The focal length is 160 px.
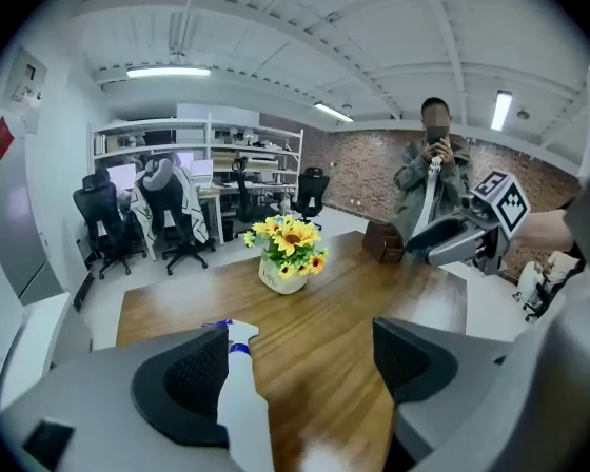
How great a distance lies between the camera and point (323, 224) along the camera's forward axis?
3.200 metres

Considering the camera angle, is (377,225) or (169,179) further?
(169,179)

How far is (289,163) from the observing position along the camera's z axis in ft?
15.852

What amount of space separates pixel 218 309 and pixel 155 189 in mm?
1281

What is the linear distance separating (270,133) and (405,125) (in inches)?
118.28

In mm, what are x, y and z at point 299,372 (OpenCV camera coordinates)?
(6, 213, 200)

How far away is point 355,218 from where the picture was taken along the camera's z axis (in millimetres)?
3991

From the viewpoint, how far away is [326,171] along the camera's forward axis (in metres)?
4.705

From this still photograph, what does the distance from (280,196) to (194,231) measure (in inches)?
94.23

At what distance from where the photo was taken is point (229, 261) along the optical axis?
171.5 cm

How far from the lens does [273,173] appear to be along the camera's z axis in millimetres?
3223

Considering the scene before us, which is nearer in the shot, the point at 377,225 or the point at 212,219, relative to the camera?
the point at 377,225

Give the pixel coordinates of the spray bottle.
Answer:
(240, 413)

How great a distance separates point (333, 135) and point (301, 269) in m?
5.162

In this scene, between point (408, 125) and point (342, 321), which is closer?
point (342, 321)

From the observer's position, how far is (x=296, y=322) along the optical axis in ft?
0.958

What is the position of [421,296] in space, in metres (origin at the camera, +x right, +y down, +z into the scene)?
(0.374, 0.175, 0.372)

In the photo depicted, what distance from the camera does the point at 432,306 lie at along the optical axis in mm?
334
